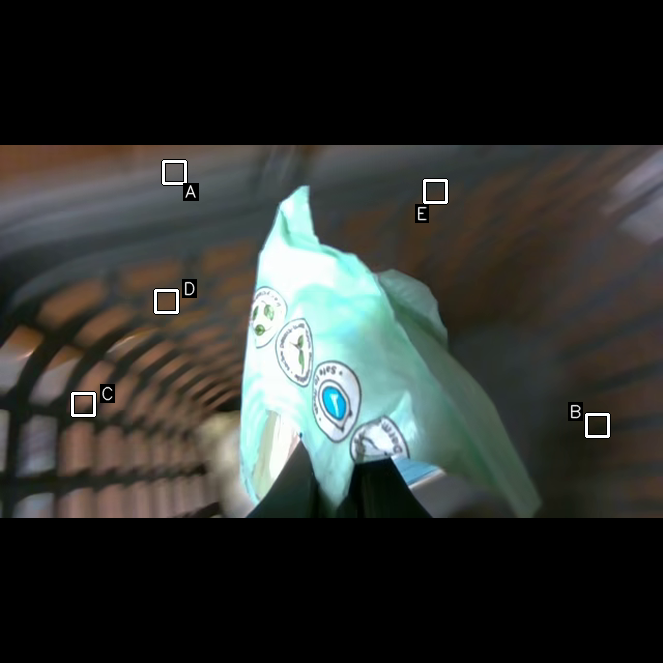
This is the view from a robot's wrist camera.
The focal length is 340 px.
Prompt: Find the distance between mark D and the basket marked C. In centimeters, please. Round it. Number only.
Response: 8

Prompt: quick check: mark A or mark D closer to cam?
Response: mark A

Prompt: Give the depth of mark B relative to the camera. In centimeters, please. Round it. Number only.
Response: 30

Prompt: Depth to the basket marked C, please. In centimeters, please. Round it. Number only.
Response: 19

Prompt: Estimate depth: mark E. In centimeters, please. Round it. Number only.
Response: 18

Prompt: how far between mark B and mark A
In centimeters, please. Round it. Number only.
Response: 37

